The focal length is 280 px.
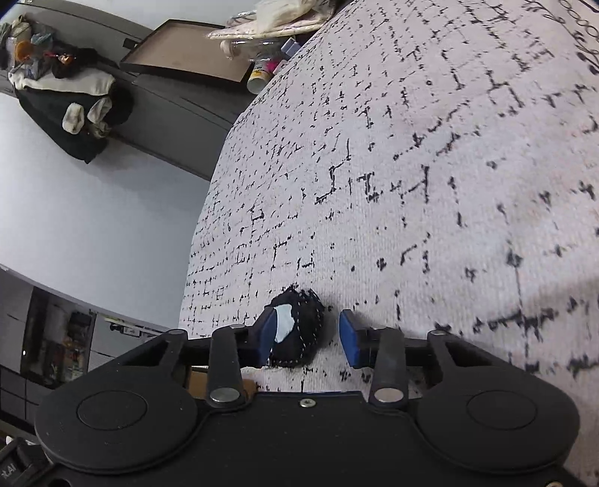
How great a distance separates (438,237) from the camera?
11.4 centimetres

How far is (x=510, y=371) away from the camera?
0.179 feet

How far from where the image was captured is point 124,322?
4.188ft

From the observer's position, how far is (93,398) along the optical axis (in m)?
0.043

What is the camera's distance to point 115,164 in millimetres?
1199

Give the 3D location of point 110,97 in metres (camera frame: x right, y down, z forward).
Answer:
(-0.860, -0.648, 0.860)

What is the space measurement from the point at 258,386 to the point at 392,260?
6.36 inches

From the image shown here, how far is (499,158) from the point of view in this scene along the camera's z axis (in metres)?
0.093

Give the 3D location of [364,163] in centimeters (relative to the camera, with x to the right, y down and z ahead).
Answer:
(3.8, -5.7, 18.1)

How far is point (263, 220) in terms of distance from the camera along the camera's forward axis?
0.291 metres

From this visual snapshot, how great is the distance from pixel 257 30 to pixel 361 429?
76.5 centimetres

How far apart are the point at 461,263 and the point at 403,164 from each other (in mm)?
72

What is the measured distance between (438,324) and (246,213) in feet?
0.916

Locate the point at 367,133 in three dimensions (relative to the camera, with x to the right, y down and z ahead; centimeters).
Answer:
(4.3, -8.3, 18.9)

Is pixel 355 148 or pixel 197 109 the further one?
pixel 197 109

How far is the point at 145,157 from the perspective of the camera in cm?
133.4

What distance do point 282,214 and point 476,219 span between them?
186mm

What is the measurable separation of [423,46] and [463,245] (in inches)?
6.57

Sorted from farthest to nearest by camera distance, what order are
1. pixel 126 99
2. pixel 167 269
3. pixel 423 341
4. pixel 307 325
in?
pixel 167 269 → pixel 126 99 → pixel 307 325 → pixel 423 341

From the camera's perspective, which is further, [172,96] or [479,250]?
[172,96]

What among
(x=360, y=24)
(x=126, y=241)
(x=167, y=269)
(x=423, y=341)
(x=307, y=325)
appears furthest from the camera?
(x=167, y=269)

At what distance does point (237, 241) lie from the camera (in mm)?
335

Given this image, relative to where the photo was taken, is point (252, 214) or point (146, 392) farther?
point (252, 214)
